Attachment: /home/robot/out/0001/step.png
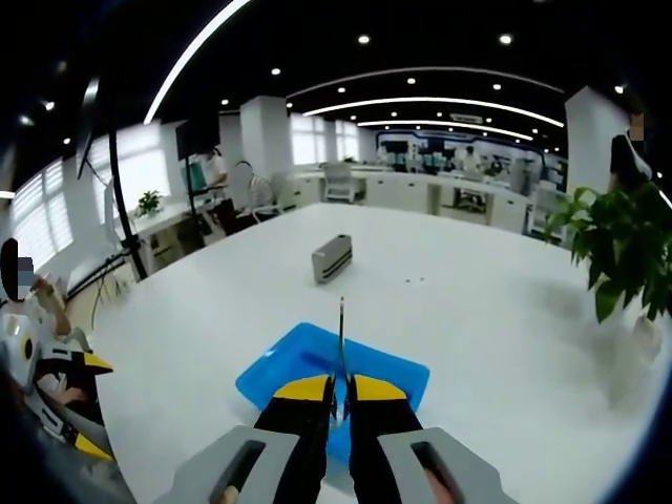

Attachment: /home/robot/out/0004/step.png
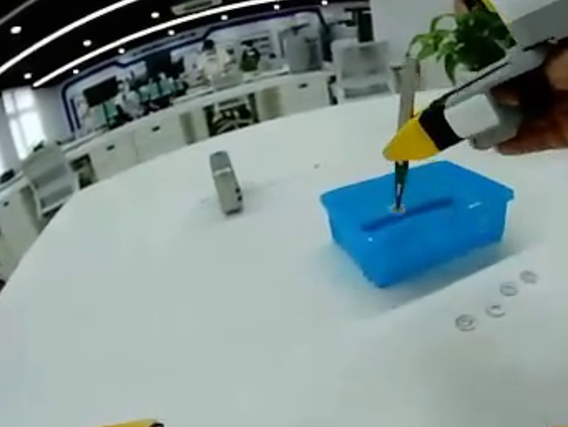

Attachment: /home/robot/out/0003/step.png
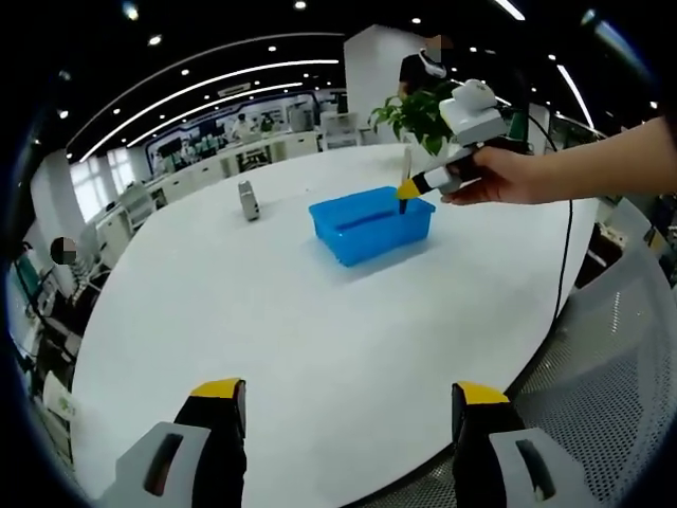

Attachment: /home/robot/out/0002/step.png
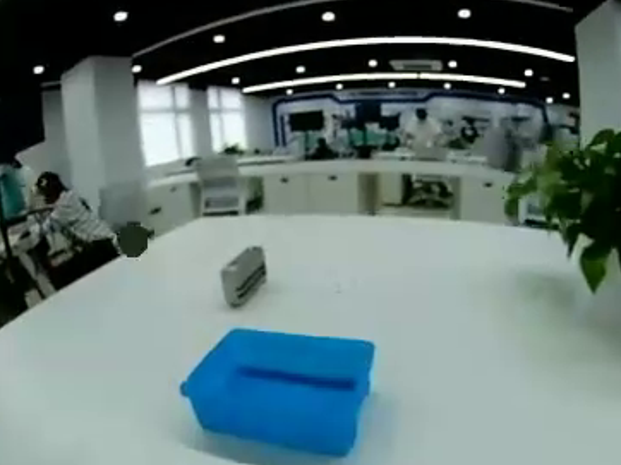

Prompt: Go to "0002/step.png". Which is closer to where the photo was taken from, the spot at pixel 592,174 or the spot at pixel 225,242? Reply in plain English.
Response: Closer: the spot at pixel 592,174

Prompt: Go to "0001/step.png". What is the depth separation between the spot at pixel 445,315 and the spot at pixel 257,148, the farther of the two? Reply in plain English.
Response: Roughly 3.138 m farther from the camera.

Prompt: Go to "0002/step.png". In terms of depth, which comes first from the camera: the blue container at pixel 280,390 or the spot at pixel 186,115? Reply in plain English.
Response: I'd say the blue container at pixel 280,390.

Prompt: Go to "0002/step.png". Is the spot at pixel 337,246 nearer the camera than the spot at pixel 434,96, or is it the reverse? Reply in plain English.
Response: The spot at pixel 337,246, by the look of it.

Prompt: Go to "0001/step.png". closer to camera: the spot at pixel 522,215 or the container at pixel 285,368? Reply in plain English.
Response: The nearer one is the container at pixel 285,368.

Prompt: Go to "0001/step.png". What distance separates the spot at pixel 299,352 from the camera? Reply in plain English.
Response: Depth: 0.276 m.

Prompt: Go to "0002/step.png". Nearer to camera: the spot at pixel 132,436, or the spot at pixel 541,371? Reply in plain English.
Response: I'd say the spot at pixel 132,436.

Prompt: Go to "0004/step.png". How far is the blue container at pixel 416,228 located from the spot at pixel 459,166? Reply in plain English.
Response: Roughly 0.147 m.

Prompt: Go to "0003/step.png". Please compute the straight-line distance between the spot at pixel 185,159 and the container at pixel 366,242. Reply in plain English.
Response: Close to 5.737 m.

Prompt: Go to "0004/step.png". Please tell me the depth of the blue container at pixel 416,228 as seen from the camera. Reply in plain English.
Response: I'd estimate 0.276 m.

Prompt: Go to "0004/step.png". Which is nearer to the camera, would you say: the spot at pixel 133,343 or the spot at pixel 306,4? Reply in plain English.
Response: The spot at pixel 133,343, by the look of it.

